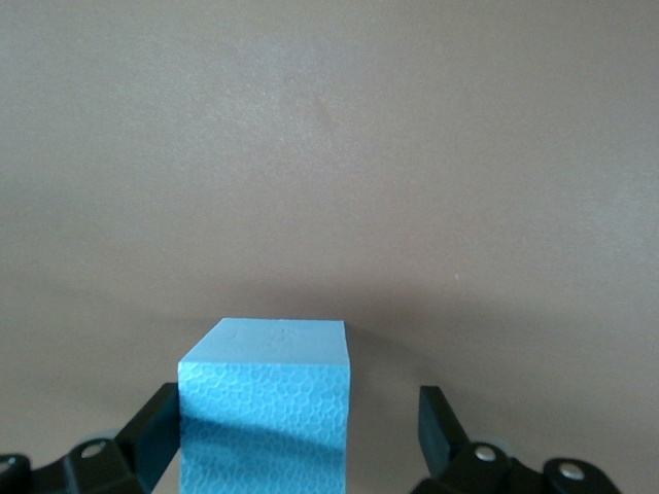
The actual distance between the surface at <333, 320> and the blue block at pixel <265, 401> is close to 6.5 cm.
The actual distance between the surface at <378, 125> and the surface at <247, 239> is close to 8.2 cm.
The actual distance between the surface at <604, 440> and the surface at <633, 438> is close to 1.5 cm.
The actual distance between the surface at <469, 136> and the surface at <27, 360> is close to 24.1 cm.
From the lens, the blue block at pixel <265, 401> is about 13.6 cm away.
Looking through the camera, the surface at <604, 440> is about 20.3 cm away.
